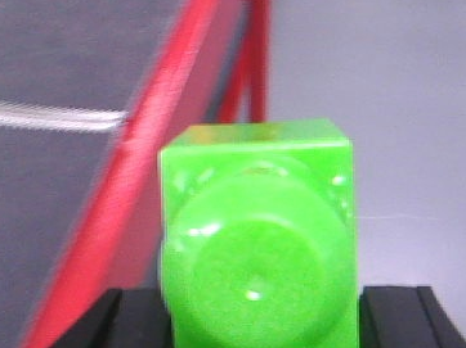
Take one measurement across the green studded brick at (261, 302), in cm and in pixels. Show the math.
True size ≈ 3.1 cm
Edges: (166, 306), (356, 300)
Size in pixels = √((356 − 166)² + (306 − 300)²) = 190 px
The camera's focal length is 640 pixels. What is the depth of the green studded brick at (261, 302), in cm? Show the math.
Distance = focal length × true size ÷ size in pixels = 640 × 3.1 ÷ 190 = 10.4 cm
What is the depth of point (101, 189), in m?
0.530
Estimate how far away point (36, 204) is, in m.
0.520
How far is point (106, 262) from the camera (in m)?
0.485
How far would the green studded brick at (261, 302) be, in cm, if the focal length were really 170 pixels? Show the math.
Distance = focal length × true size ÷ size in pixels = 170 × 3.1 ÷ 190 = 2.8 cm
